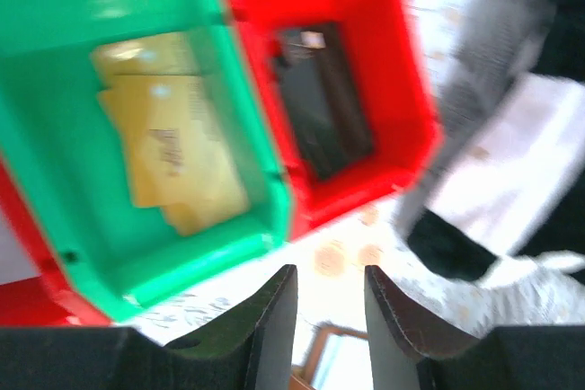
Input: Robot gripper question: is the beige-orange credit card at pixel (x=157, y=54) within 5 inches of the fingertips in a straight line?
Output: No.
Input: Moving the beige-orange credit card at pixel (x=157, y=54) toward the green tray at pixel (x=27, y=40): is that a move to the left or to the right in this view?
Output: left
Input: State whether the red tray at pixel (x=379, y=40) lies to the right or left of the beige-orange credit card at pixel (x=157, y=54) as seen in the image.
Output: right
